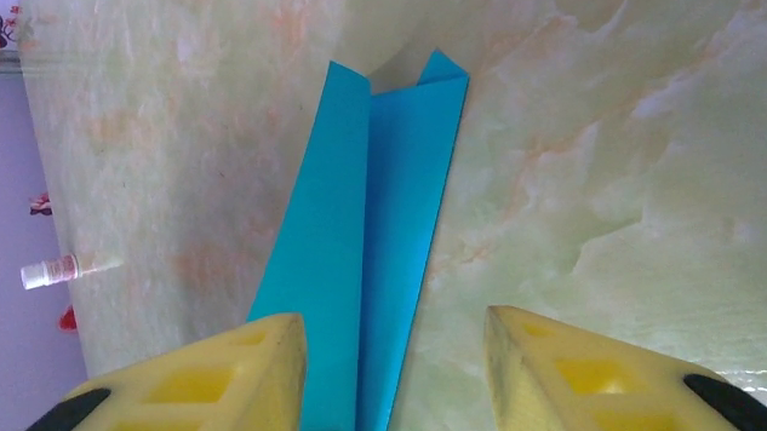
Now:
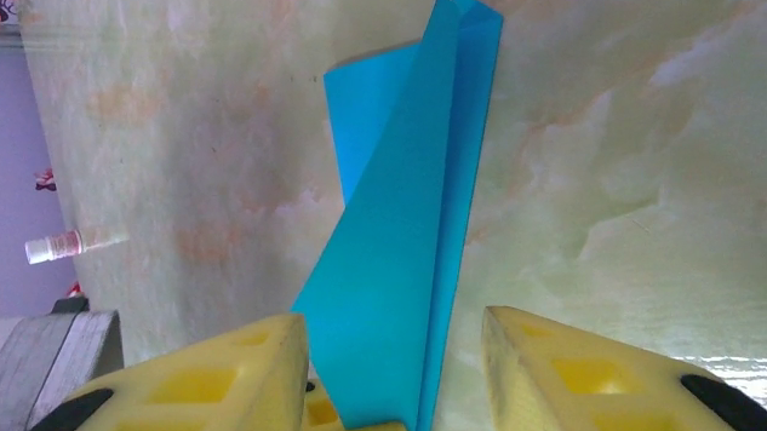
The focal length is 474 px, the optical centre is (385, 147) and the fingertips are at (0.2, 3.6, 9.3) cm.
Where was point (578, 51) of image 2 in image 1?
[568, 88]
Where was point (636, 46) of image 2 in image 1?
[618, 84]
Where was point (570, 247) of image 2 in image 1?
[564, 262]
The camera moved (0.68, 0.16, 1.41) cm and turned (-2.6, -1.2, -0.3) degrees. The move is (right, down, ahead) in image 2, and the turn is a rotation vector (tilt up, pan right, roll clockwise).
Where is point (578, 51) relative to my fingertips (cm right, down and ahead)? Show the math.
Same point in image 1: (568, 88)
Lens distortion: small
With the camera's turn undone = (568, 88) rotated by (2.6, 1.2, 0.3) degrees = (581, 66)
Parallax in y = 66 - 51 = 15 px
Pixels from centre = 66 - 147 = -81 px
Depth = (focal length × move down - pixels from centre × move ahead) / parallax = (474 × 0.16 - (-81) × 1.41) / 15 = (75.84 - (-114.21)) / 15 = 190.05 / 15 = 12.7 cm
Right of the camera = (x - centre x) × depth / focal length = (578 - 385) × 12.7 / 474 = 5.2 cm
Down from the camera = (y - centre y) × depth / focal length = (51 - 147) × 12.7 / 474 = -2.6 cm
Offset = (right, down, depth) - fingertips = (5.2, -2.6, 12.7) - (0.2, 3.6, 9.3) = (5.0, -6.2, 3.4) cm
Is that point where the fingertips would close? no
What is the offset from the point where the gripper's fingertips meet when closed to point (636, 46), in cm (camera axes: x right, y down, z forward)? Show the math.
Same point in image 1: (618, 84)
Lens distortion: small, but the shift is too small to rely on once the turn is undone
Depth by eye ≈ 11.0 cm
Right of the camera = (x - centre x) × depth / focal length = (636 - 385) × 11.0 / 474 = 5.8 cm
Down from the camera = (y - centre y) × depth / focal length = (46 - 147) × 11.0 / 474 = -2.3 cm
Offset = (right, down, depth) - fingertips = (5.8, -2.3, 11.0) - (0.2, 3.6, 9.3) = (5.6, -5.9, 1.7) cm
Is that point where the fingertips would close? no
